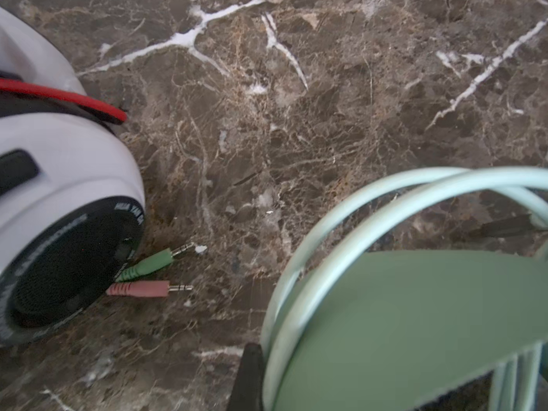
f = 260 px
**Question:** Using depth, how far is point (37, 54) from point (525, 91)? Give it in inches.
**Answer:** About 13.2 in.

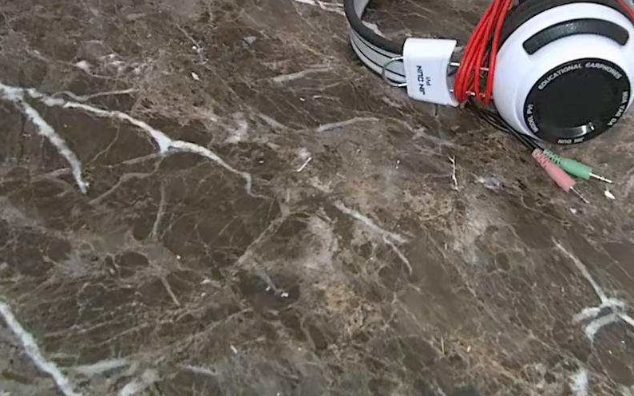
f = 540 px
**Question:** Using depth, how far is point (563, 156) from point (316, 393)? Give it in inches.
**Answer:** About 8.2 in.

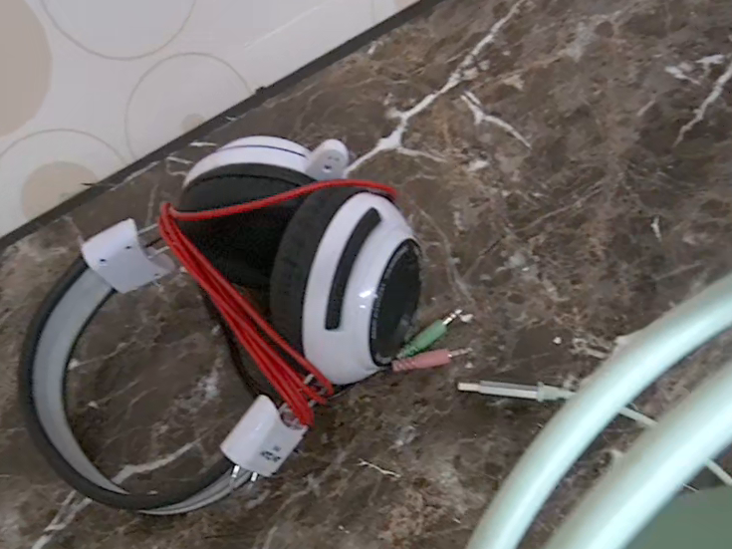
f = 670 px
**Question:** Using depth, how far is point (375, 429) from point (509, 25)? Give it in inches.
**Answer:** About 13.0 in.

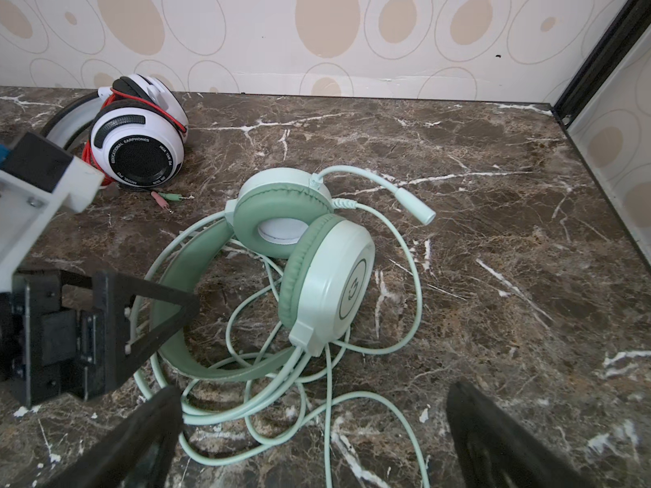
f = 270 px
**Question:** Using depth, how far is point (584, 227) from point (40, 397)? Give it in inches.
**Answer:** About 19.9 in.

